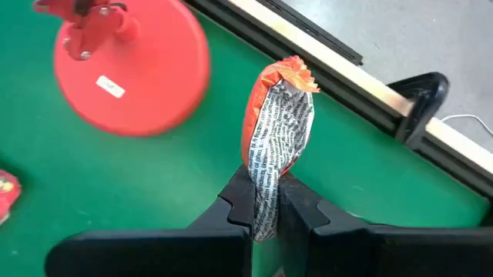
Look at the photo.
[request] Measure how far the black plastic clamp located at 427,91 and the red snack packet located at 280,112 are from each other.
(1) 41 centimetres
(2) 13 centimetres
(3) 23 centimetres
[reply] 3
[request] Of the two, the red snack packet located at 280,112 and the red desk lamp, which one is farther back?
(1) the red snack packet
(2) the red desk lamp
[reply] 2
